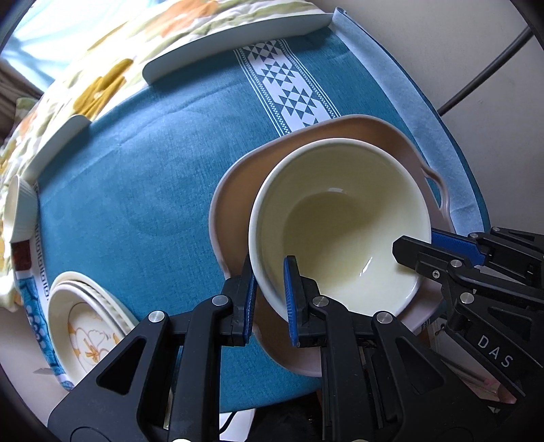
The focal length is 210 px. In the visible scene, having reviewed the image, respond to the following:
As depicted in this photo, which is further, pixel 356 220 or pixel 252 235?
pixel 356 220

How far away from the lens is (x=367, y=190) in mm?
116

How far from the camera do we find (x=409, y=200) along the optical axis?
0.099 m

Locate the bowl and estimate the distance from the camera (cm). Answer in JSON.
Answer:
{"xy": [340, 218], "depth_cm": 12.8}

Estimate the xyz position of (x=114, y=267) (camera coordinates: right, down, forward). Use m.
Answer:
(-0.154, 0.057, 0.156)

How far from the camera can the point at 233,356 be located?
14.1 cm

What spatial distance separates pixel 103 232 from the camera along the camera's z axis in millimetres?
162

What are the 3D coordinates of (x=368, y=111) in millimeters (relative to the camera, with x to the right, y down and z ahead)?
(100, -102, 185)

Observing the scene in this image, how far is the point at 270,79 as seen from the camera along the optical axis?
19.4 centimetres

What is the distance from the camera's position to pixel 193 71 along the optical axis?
19.6 cm

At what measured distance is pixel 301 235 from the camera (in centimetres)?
12.7

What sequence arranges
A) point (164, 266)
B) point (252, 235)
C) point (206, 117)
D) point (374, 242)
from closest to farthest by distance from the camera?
point (252, 235), point (374, 242), point (164, 266), point (206, 117)

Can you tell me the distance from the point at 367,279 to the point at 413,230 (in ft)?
0.140

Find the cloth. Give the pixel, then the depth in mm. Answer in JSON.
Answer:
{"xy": [136, 163], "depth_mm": 175}

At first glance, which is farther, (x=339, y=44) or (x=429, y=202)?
(x=339, y=44)

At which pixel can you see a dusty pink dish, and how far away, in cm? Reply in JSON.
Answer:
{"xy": [238, 190], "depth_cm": 10.3}

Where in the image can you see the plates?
(84, 326)

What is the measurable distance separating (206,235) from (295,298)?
0.108 metres

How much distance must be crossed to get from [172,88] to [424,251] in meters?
0.271

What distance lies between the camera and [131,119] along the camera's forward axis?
185mm
